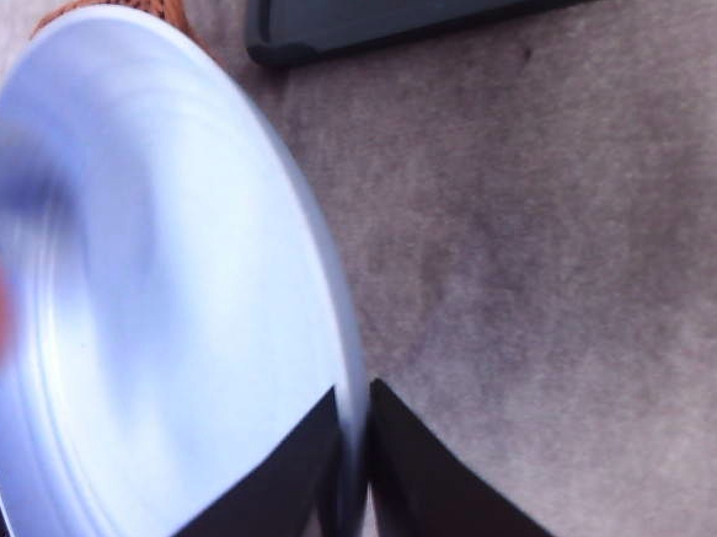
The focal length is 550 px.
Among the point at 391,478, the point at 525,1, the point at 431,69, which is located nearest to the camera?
the point at 391,478

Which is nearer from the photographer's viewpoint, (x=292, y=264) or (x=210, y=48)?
(x=292, y=264)

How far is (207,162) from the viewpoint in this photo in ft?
0.49

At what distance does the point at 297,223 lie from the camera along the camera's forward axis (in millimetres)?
94

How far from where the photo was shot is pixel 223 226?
15.3cm

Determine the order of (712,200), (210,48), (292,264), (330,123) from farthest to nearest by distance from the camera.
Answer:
1. (210,48)
2. (330,123)
3. (712,200)
4. (292,264)

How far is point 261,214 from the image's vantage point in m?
0.14

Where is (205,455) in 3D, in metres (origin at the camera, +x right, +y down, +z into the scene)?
(-0.045, 0.055, 0.166)

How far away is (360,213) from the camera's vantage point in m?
0.25

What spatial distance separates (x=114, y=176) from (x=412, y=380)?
13.3 centimetres

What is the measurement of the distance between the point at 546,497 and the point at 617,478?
0.03 m

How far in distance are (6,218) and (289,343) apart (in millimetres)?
135

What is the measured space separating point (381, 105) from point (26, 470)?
198 mm

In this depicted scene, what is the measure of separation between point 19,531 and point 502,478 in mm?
166

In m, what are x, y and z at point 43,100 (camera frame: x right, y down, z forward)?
(-0.096, -0.051, 0.170)

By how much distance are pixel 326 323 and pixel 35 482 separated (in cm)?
16.5

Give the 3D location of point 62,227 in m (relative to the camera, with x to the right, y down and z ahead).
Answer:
(-0.109, -0.015, 0.205)

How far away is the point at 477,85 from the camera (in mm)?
213

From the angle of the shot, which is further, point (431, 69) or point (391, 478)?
point (431, 69)

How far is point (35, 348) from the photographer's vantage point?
0.21 m

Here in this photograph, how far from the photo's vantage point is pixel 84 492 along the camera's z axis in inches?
7.67

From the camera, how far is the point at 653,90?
17.2cm

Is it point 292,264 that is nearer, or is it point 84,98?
point 292,264
